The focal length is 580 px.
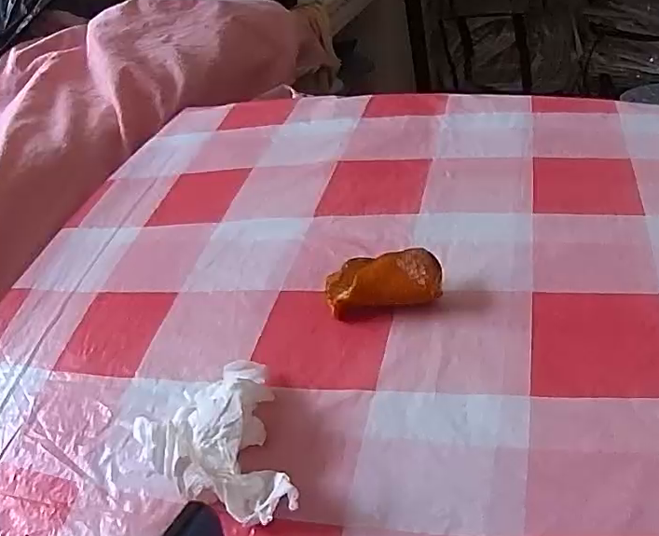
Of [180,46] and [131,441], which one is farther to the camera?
[180,46]

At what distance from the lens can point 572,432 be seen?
0.558ft

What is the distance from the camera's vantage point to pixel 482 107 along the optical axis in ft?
1.166

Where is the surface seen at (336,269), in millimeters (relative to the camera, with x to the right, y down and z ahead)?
(3, 1, 264)

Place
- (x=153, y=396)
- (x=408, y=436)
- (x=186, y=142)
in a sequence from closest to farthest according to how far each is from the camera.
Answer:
(x=408, y=436)
(x=153, y=396)
(x=186, y=142)

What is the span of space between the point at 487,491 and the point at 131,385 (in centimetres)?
15.7

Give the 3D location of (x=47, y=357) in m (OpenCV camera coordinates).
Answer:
(-0.148, 0.040, 0.268)

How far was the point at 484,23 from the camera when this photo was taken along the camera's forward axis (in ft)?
3.933

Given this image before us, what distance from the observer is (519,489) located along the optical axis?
0.160 metres

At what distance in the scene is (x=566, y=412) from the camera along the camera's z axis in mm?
176

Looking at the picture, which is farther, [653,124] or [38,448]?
[653,124]

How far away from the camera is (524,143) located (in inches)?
12.35

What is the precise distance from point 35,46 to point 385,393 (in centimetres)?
56.9

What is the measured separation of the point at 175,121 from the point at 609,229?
342mm

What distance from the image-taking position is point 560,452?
16.6cm

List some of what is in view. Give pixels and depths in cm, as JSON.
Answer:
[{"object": "white crumpled tissue", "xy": [212, 436], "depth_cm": 18.3}, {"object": "orange peel", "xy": [383, 280], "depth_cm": 22.6}, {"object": "tabletop", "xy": [597, 337], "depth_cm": 19.8}]

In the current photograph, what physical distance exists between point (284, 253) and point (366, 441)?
0.392ft

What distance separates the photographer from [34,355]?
0.272 m
